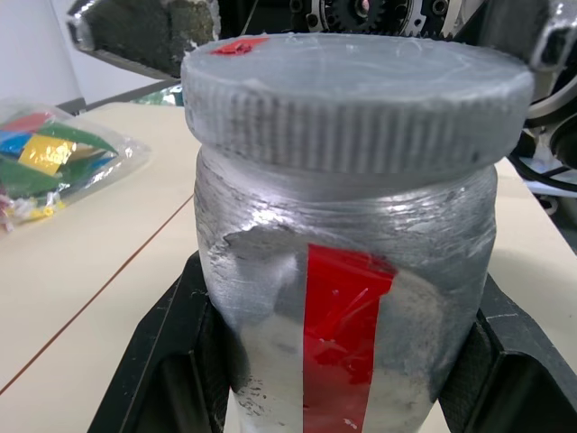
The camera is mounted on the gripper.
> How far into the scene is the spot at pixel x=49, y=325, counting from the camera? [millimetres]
approx. 212 millimetres
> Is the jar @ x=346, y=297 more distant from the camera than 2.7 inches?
no
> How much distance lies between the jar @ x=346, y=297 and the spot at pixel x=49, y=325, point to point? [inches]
approx. 8.9 inches
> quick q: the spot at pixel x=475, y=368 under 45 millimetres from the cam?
no
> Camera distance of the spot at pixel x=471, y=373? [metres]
approx. 0.061 metres
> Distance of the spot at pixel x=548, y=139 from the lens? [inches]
approx. 9.1 inches
